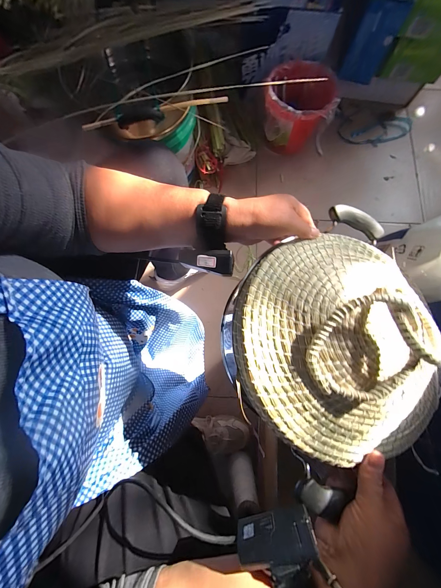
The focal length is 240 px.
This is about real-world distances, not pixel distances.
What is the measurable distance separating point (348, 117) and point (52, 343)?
1214 millimetres

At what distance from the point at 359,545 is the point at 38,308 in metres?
0.342

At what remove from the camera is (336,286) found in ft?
0.891

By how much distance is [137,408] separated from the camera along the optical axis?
15.81 inches

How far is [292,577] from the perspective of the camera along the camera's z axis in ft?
0.669

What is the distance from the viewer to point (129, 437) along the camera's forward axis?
360 mm

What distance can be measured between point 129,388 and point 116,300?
146 mm

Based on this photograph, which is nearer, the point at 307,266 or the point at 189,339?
the point at 307,266

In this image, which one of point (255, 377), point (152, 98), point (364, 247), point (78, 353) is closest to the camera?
point (78, 353)

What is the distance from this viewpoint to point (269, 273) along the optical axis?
0.285 m

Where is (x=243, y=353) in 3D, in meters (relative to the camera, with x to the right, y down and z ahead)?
(0.025, 0.064, 0.255)

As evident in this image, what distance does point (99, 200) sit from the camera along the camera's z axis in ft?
0.864

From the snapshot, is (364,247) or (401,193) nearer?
(364,247)

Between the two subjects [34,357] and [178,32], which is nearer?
[34,357]

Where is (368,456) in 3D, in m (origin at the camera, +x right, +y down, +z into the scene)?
(0.158, 0.174, 0.253)

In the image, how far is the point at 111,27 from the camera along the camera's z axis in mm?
534

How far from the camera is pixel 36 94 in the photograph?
66.7cm

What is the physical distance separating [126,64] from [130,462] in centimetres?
93.7

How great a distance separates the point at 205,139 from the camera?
2.743 feet

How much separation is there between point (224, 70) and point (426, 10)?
0.601 metres

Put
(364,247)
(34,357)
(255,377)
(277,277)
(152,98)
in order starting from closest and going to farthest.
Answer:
(34,357) < (255,377) < (277,277) < (364,247) < (152,98)

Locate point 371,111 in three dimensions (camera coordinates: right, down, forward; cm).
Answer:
(59.3, -71.8, 92.8)

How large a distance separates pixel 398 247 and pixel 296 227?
0.343m
